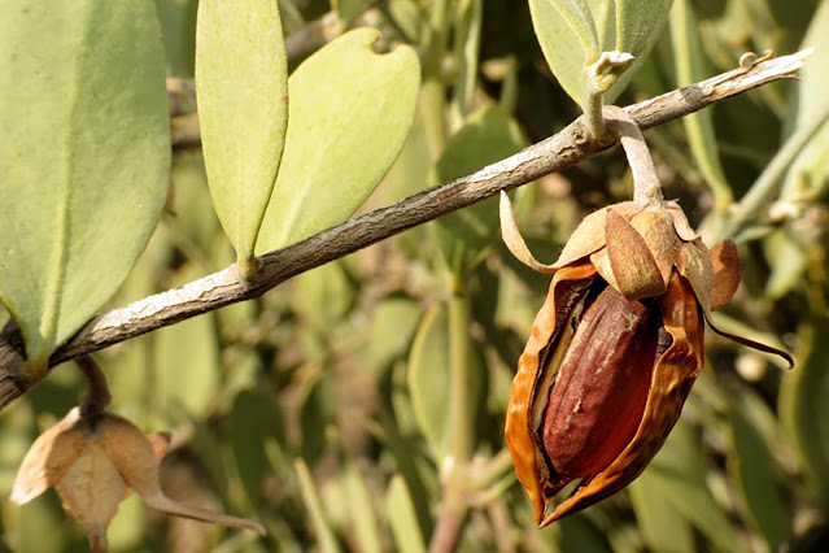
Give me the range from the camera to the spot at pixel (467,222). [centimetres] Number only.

20.0

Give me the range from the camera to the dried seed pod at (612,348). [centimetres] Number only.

14.0

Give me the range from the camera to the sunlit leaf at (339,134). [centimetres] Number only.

16.5

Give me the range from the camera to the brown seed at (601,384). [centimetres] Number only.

14.0

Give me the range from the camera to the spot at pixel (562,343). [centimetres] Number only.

14.1

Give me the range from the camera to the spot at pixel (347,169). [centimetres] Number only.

16.2

